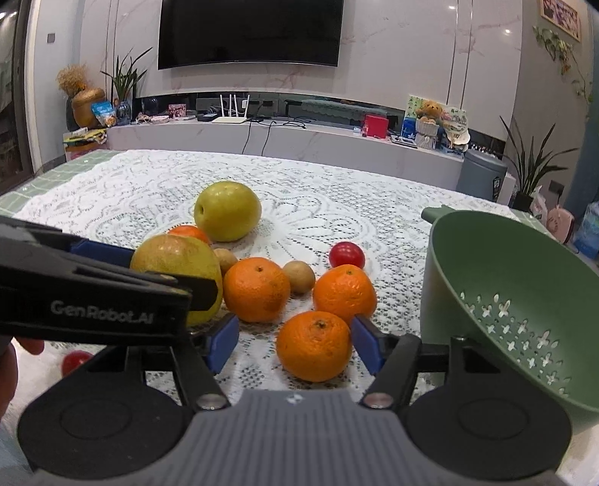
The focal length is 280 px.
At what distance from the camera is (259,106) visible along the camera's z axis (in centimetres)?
163.8

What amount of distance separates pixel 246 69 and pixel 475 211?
1.786 metres

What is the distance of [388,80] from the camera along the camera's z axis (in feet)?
4.746

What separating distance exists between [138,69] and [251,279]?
2279 millimetres

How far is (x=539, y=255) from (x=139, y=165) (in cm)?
63.0

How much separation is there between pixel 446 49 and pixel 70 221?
191.6 centimetres

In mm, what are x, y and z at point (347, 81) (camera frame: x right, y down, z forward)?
(288, -968, 1499)

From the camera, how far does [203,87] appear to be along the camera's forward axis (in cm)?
164.3

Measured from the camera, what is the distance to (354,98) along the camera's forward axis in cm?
154.5

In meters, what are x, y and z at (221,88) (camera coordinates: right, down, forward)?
(-0.505, -1.018, 1.628)

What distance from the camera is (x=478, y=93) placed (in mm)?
1346

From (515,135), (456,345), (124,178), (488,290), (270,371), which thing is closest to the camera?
(456,345)

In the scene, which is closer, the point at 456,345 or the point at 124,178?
the point at 456,345

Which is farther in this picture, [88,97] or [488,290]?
[88,97]

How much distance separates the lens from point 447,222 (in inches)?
7.27

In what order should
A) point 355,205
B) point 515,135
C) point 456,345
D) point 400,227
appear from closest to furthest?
point 456,345 → point 400,227 → point 355,205 → point 515,135

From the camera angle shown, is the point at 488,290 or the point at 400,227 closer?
the point at 488,290

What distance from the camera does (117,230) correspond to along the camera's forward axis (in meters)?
0.280

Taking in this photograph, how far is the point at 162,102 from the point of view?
5.945 feet

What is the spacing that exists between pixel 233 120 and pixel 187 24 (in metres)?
0.799

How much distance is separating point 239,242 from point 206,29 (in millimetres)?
1802

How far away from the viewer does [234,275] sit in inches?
7.31

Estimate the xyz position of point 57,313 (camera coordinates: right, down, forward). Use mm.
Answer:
(-64, 18, 54)
